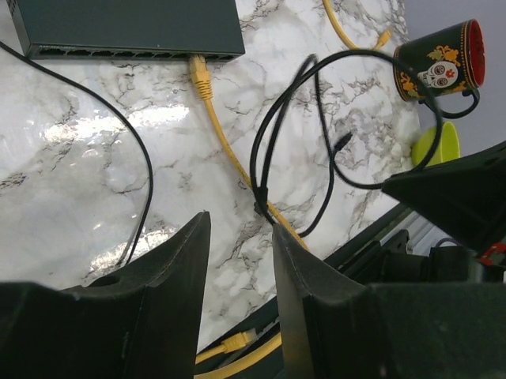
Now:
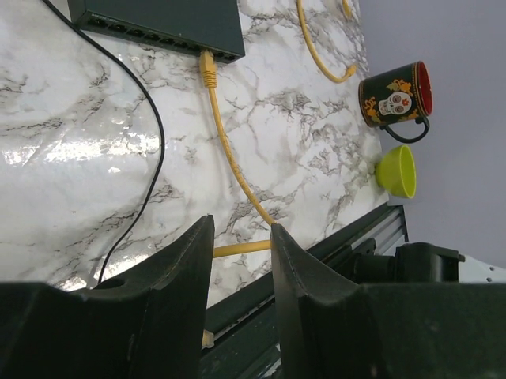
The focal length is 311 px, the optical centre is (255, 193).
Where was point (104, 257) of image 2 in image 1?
hidden
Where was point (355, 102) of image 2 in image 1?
[388, 75]
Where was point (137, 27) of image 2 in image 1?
[102, 48]
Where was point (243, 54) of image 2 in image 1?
[243, 52]
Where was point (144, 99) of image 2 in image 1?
[123, 128]
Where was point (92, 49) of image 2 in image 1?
[52, 81]
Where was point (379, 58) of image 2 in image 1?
[421, 14]
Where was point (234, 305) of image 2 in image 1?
[243, 332]
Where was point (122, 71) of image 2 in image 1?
[93, 100]
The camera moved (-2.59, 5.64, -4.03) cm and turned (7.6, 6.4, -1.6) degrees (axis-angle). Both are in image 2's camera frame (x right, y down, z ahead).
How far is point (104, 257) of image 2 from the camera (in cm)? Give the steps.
Match in image 1: hidden, so can't triangulate
Depth by eye: about 21.8 cm
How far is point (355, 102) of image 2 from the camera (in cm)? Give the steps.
Match in image 1: (388, 75)
Lens distortion: small
Without the rotation = (388, 75) rotated by (-7.6, -6.4, 1.6) degrees = (347, 127)
Parallax in y = 127 - 102 = 25 px
Pixels from centre = 127 - 193 = -66 px
Depth = (focal length * move down - pixels from centre * move ahead) / parallax = (311 * 5.64 - (-66) * (-4.03)) / 25 = (1754.04 - 265.98) / 25 = 1488.06 / 25 = 59.5 cm
